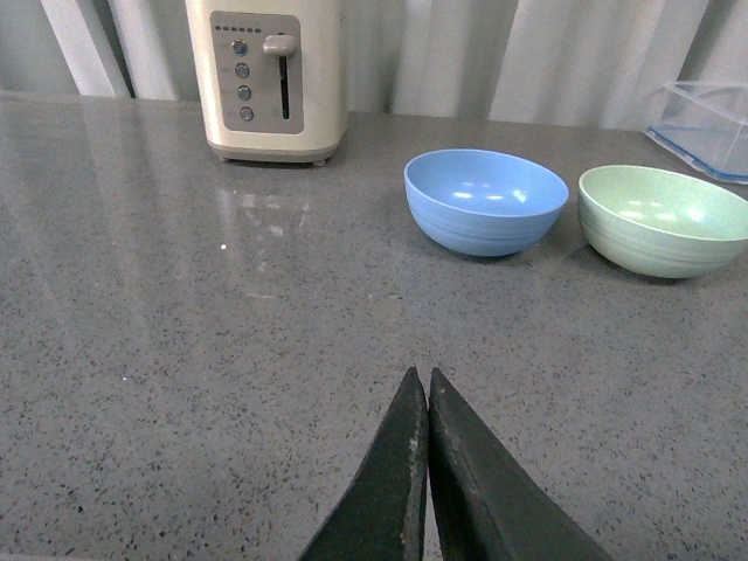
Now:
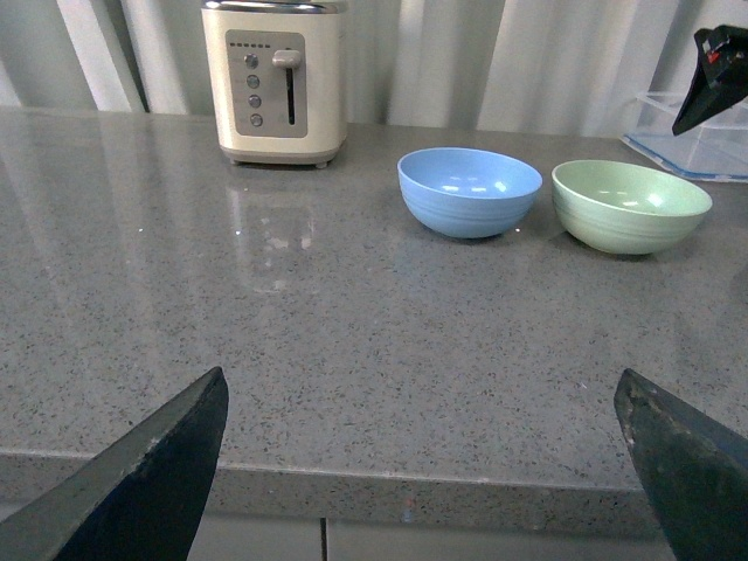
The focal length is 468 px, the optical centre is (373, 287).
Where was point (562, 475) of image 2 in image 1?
out of view
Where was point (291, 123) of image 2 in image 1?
[285, 117]
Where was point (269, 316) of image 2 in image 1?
[254, 357]
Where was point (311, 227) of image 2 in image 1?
[306, 240]
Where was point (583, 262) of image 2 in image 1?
[612, 286]
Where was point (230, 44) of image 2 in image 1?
[216, 28]
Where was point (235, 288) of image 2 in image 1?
[217, 319]
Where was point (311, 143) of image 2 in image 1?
[308, 139]
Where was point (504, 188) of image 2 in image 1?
[524, 198]
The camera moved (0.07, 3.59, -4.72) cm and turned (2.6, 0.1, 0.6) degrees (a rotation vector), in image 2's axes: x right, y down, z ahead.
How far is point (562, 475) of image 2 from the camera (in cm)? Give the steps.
Same point in image 1: out of view, so can't triangulate
Depth by eye ≈ 22.6 cm
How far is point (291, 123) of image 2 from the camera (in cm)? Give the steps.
Same point in image 1: (285, 117)
Lens distortion: small
Without the rotation = (285, 117) rotated by (-2.6, -0.1, -0.6) degrees = (284, 142)
Shift in y = 142 − 123 = 19 px
Pixels from centre = 142 − 287 = -145 px
Depth = (focal length × move down − pixels from centre × move ahead) / shift = (468 × 3.59 − (-145) × (-4.72)) / 19 = (1680.12 − 684.4) / 19 = 995.72 / 19 = 52.4 cm
